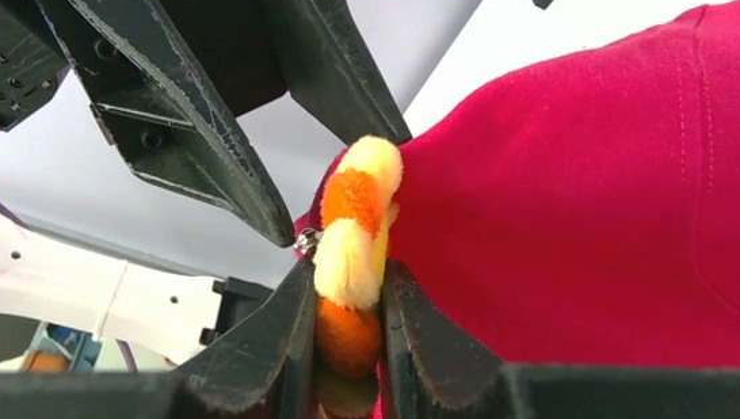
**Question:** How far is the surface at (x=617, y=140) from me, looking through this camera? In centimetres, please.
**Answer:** ~15.9 centimetres

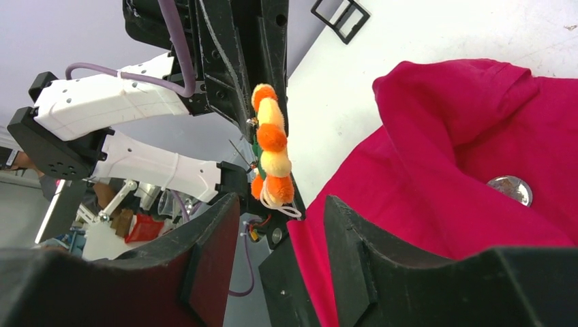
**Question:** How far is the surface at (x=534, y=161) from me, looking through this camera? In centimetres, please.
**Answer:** ~29.3 centimetres

